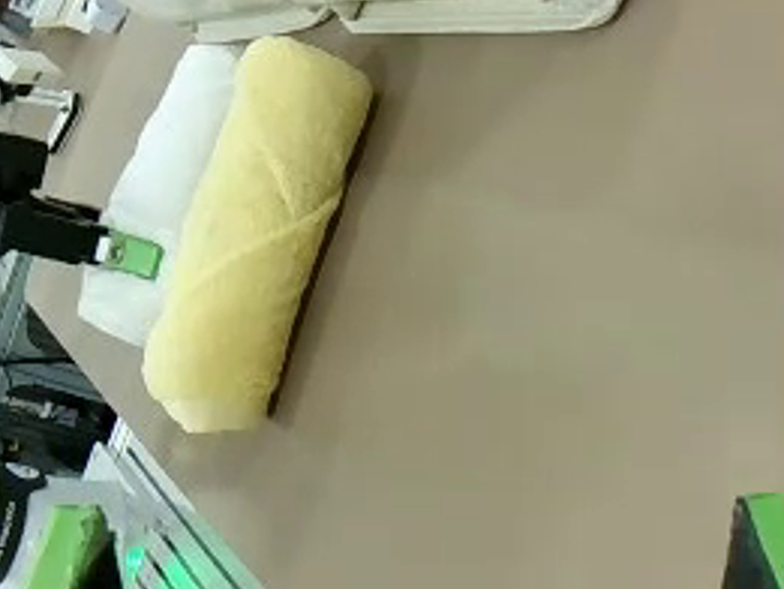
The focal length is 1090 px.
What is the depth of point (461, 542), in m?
0.44
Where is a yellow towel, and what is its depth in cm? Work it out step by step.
Location: (268, 196)
Endpoints: (189, 427), (317, 49)
Apparent size = √((317 − 189)² + (427 − 49)²) = 399 px
Real size ≈ 22.1 cm
Depth = focal length × real size / apparent size = 1090 × 22.1 / 399 = 60.4 cm
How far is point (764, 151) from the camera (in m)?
0.38
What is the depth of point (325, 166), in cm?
60.1
